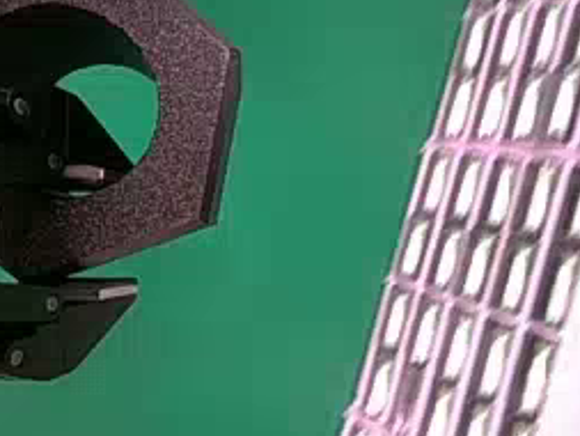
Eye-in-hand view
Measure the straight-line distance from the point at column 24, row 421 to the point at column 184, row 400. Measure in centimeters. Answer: 13.8
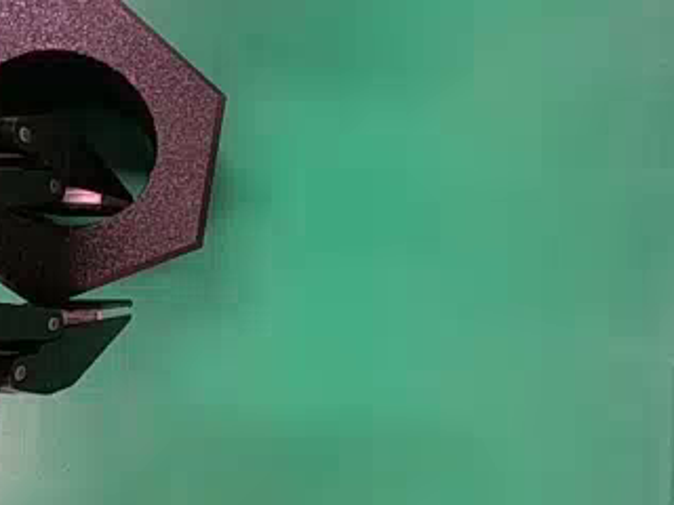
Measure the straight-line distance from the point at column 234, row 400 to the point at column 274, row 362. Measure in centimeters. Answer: 3.5
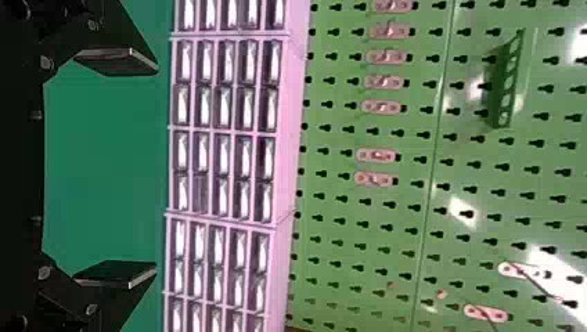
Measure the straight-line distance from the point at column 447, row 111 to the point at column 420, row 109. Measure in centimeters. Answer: 5.2
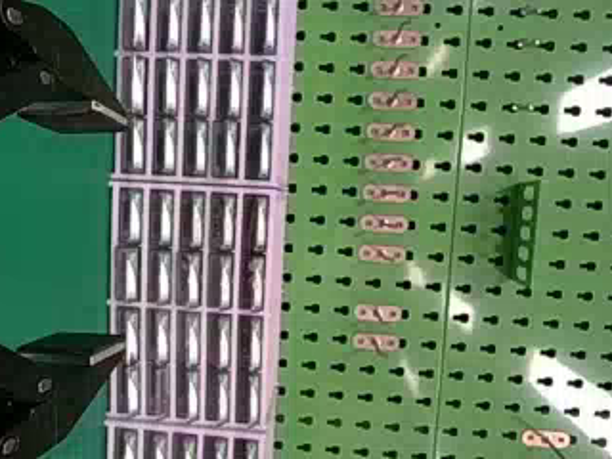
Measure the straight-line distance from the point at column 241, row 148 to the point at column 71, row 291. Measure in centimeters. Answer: 27.4
